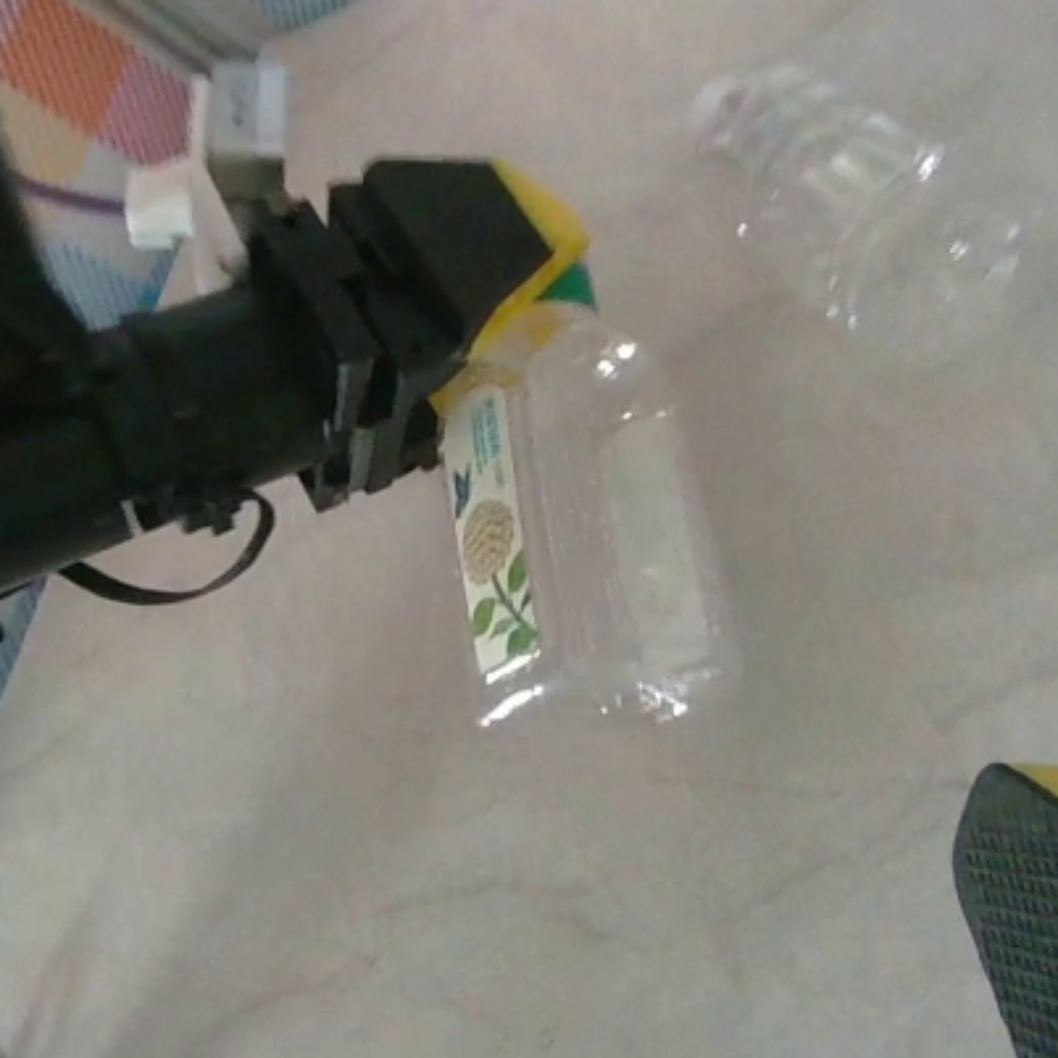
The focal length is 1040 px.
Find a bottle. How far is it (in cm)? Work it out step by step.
Pixel: (896, 246)
Edge pixels: (803, 298), (898, 125)
Size in the image = √((898 − 803)² + (298 − 125)²) = 197 px
True size ≈ 7.1 cm
Depth = focal length × true size ÷ size in the image = 1040 × 7.1 ÷ 197 = 37.5 cm
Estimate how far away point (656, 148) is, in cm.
46.9
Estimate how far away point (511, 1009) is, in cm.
35.3
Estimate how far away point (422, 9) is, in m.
0.67
